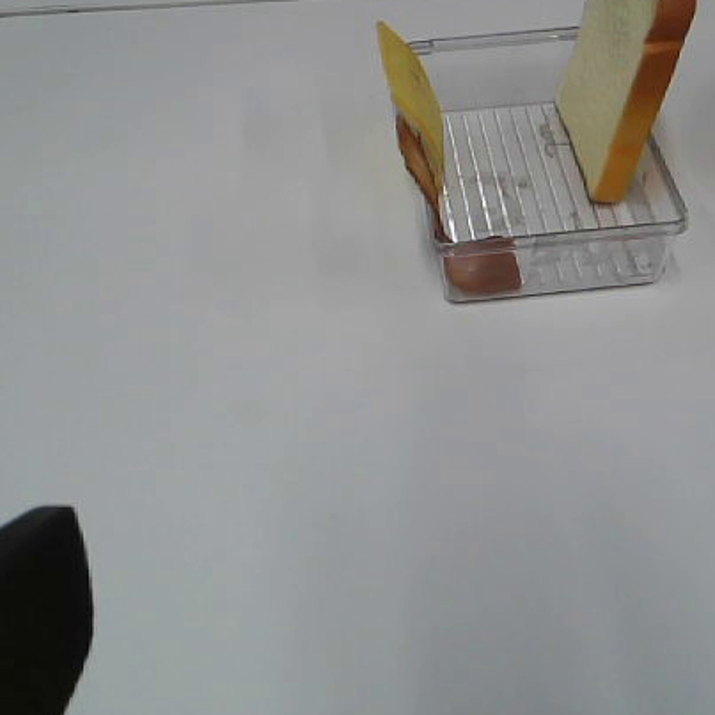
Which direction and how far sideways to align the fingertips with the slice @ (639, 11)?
113 millimetres to the right, more or less.
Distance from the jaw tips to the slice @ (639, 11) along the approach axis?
Still 392 millimetres.
